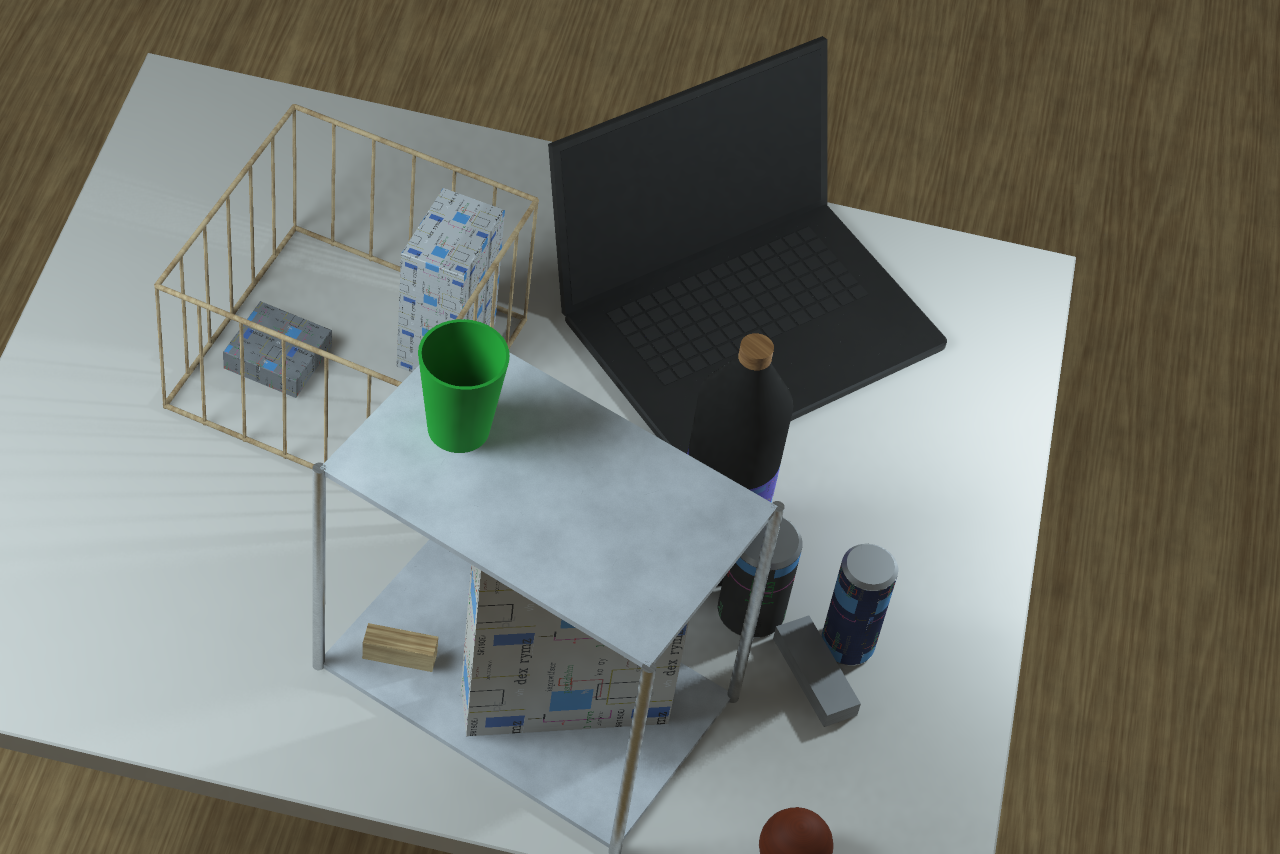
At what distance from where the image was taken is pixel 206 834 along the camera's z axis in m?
3.31

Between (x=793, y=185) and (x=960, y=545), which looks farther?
(x=793, y=185)

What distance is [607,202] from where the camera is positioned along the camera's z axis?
8.712 ft

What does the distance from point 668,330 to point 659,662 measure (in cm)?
49.2

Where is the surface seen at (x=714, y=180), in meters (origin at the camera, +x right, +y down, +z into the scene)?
(0.079, -0.260, 2.726)

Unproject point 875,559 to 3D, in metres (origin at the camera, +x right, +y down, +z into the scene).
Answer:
(0.218, 0.123, 2.395)

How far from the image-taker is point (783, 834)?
228.7cm

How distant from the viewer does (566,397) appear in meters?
2.26

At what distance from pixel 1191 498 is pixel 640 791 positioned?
66.18 inches

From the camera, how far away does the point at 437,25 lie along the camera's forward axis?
4.28 m

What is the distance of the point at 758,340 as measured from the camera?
2313 millimetres

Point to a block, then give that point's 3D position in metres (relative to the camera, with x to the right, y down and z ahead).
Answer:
[400,647], at (-0.222, 0.205, 2.402)

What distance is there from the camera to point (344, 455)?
7.203ft

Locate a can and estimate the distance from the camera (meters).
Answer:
(859, 603), 2.396 meters

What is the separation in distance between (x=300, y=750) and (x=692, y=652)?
385mm

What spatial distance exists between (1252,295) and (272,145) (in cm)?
200.3

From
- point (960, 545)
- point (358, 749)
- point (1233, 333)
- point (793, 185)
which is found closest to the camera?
point (358, 749)

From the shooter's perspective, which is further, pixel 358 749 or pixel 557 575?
pixel 358 749

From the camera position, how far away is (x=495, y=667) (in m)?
2.29
